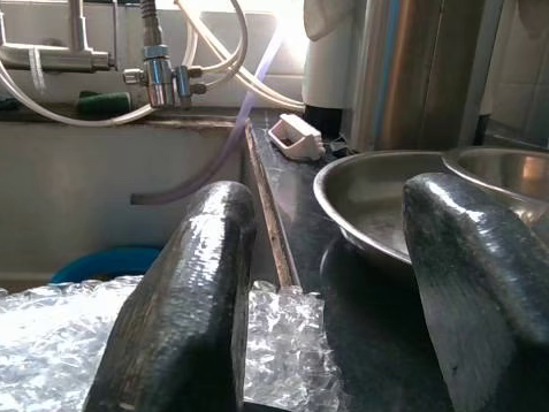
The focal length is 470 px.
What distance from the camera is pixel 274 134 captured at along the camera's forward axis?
0.46 metres

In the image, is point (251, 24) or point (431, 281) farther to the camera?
point (251, 24)

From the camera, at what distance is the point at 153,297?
6.1 centimetres

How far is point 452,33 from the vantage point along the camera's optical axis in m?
0.36

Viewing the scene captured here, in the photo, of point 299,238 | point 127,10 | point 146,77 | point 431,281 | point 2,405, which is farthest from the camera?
point 127,10

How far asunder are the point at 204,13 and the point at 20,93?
0.24 metres

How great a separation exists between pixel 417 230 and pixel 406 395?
93 mm

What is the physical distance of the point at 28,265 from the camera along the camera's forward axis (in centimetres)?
59.3

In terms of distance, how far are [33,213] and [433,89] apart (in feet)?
1.60

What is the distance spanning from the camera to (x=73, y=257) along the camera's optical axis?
23.47 inches

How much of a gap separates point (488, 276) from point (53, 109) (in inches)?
22.19

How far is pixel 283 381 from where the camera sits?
14.7 cm

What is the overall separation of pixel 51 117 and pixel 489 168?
45.3cm

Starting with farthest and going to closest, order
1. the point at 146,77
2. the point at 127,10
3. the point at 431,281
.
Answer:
the point at 127,10 > the point at 146,77 > the point at 431,281

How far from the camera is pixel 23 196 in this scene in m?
0.56

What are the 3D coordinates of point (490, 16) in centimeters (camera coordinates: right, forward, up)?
(17.0, 36.3, 14.9)

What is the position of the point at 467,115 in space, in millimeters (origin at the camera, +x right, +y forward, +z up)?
(162, 390, 76)

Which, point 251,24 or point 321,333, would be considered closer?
point 321,333

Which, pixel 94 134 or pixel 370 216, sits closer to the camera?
pixel 370 216

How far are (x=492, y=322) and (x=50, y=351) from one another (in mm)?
129

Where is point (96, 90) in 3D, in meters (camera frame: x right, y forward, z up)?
(-0.225, 0.562, 0.146)

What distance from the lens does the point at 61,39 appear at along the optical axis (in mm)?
552

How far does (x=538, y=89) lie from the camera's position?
25.29 inches
